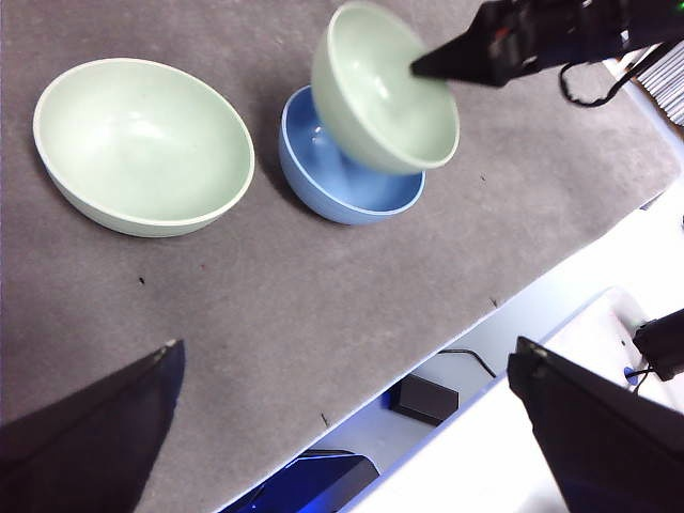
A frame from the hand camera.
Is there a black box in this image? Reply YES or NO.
YES

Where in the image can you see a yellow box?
I'd need a view that shows the yellow box, and this one doesn't.

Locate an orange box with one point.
I'd need a view that shows the orange box, and this one doesn't.

